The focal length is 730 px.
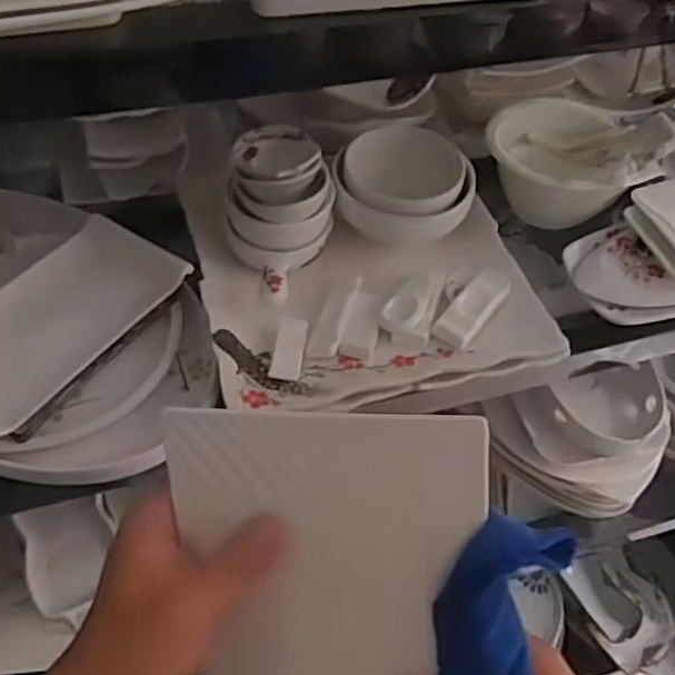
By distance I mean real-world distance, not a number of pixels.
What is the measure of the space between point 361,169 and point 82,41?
1.105 feet

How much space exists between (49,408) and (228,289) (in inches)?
7.88

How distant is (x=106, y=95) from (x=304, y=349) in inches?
25.06

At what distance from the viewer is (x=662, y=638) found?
135.5cm

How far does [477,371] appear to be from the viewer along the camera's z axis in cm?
69.7

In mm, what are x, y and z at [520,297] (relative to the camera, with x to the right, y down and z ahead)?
(186, -41, 732)

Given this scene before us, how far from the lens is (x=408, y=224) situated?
749 mm

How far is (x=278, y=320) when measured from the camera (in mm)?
725

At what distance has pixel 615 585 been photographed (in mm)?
1381

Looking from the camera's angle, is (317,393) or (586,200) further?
(586,200)

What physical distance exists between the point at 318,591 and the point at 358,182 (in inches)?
18.39

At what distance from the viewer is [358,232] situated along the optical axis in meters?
0.756

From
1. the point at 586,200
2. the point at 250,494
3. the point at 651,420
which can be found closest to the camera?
the point at 250,494

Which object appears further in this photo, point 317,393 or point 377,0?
point 317,393

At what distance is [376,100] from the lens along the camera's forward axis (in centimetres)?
79.1

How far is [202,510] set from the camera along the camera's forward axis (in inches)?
14.22

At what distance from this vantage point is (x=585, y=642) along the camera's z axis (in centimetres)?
134.6

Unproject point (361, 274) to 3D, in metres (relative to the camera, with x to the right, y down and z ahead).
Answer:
(0.026, -0.067, 0.751)

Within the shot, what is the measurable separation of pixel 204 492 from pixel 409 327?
375 mm

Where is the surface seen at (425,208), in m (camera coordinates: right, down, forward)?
(0.091, -0.135, 0.747)

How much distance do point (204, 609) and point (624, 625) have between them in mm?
1244

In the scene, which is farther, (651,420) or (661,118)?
(651,420)

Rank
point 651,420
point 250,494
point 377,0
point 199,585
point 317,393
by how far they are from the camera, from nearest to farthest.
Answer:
1. point 199,585
2. point 250,494
3. point 377,0
4. point 317,393
5. point 651,420
